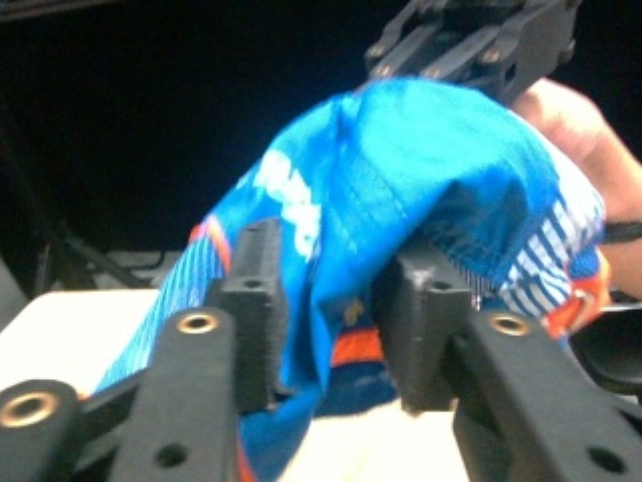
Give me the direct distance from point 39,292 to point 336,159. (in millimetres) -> 1593 millimeters
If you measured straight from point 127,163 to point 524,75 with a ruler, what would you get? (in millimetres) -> 1572 millimeters
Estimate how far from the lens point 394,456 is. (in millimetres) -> 356 millimeters
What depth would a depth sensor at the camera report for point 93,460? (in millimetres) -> 58 millimeters
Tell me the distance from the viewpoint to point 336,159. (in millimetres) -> 132 millimeters
